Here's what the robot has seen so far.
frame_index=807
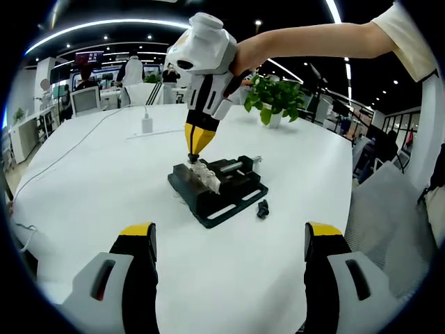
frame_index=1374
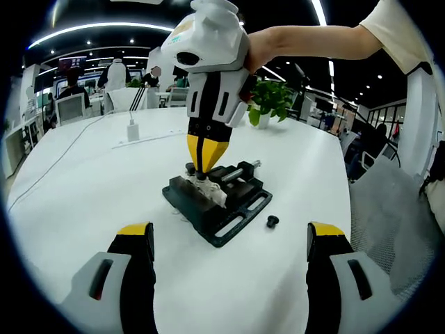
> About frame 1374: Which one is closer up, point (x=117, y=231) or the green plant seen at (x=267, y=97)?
Point (x=117, y=231)
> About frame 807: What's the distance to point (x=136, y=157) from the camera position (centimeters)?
31.0 cm
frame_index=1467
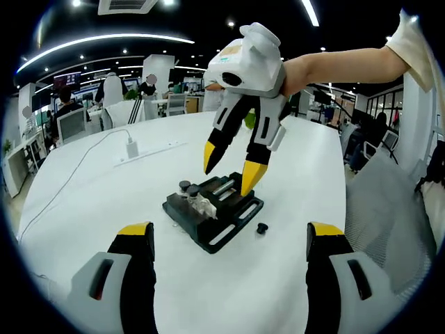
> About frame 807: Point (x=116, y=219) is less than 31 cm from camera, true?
Yep
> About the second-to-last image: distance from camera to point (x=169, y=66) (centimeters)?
390.1 cm
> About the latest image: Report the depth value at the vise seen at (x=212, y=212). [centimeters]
20.7 cm
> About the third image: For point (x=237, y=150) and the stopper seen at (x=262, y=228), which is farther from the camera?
Point (x=237, y=150)
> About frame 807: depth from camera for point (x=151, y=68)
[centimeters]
427.6 cm
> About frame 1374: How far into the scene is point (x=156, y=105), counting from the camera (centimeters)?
103.2 cm
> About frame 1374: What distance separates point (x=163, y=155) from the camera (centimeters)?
35.2 cm
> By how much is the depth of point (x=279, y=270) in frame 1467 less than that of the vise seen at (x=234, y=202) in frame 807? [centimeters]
8.4 cm
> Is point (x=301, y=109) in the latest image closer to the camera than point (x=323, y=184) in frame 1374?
Nope
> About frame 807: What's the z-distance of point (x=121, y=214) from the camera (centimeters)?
16.9 cm
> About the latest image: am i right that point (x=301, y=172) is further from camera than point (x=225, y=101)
Yep
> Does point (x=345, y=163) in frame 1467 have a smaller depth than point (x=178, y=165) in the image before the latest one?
Nope
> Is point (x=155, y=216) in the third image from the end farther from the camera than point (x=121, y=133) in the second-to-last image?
Nope
